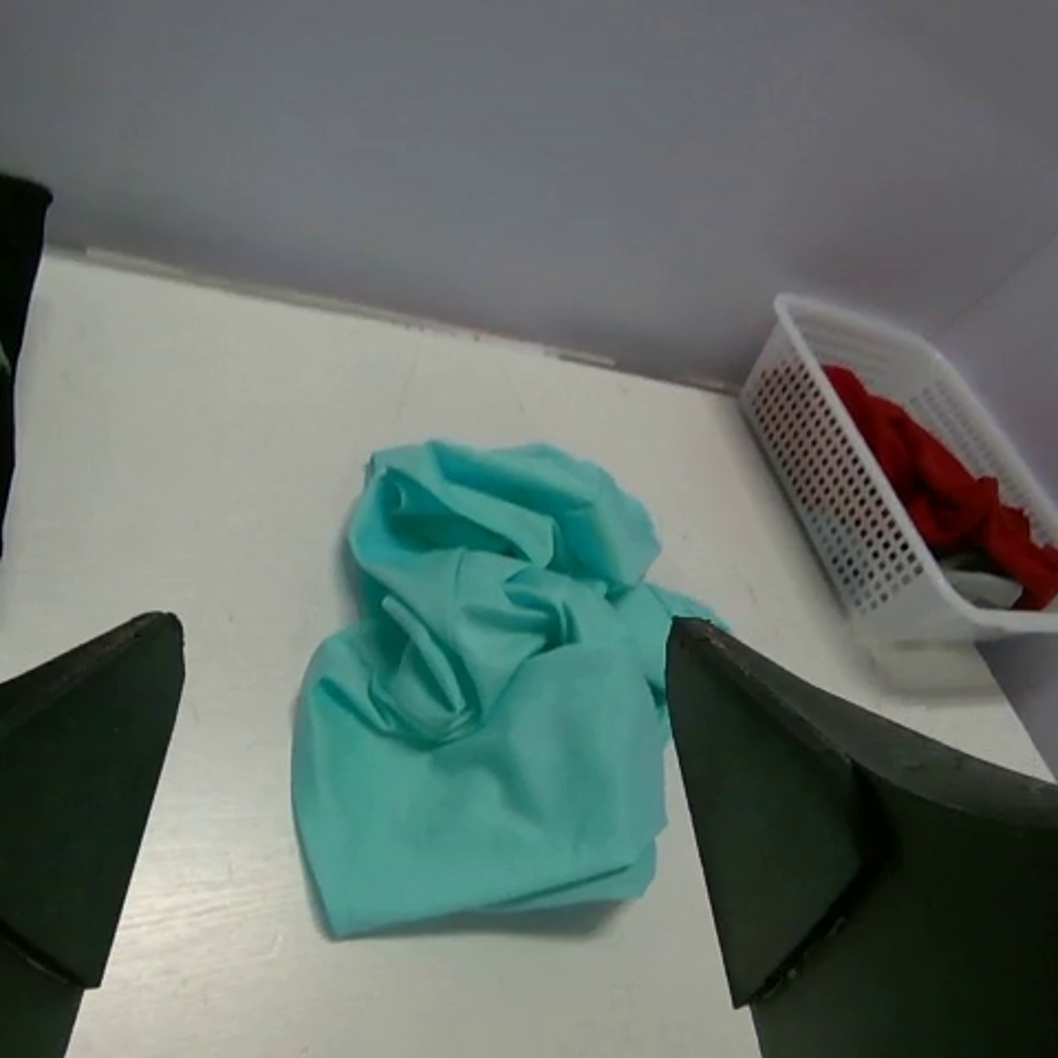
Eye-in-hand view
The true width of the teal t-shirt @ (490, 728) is 19.4 centimeters.
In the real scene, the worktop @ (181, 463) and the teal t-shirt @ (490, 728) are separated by 23.7 centimeters, point to point.
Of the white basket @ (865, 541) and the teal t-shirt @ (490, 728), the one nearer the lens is the teal t-shirt.
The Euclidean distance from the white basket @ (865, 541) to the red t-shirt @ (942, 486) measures 7.2 centimeters.
